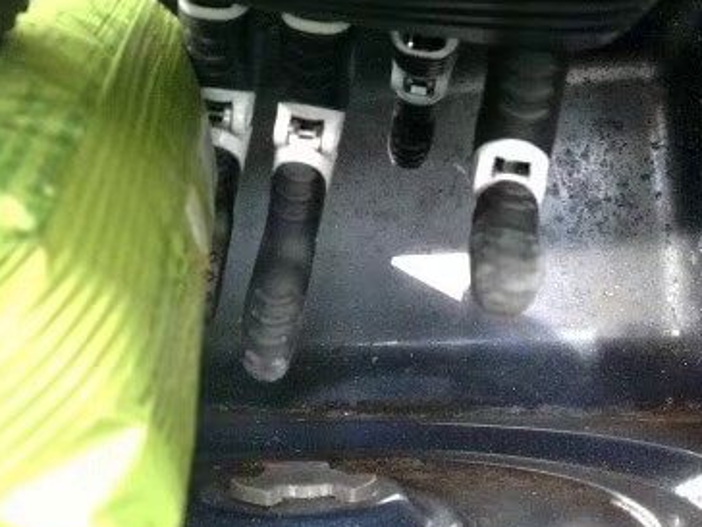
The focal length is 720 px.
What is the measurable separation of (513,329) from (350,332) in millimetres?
74

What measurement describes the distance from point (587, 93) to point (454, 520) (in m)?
0.21

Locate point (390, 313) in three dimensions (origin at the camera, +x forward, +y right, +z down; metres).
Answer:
(0.322, 0.017, 0.023)

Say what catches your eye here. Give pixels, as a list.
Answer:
- packet (6,331)

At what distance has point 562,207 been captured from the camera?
306 millimetres

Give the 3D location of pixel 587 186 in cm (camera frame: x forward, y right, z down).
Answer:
(30.4, 10.4, -3.3)

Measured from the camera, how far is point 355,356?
323mm

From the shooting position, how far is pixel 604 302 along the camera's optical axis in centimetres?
29.6

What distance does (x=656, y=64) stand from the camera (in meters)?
0.29

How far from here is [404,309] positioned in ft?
1.05

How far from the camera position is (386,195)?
1.071ft

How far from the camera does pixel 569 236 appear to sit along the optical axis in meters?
0.30

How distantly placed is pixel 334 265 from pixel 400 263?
3.1 centimetres

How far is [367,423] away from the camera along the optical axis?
0.29m

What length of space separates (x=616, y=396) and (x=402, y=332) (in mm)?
96
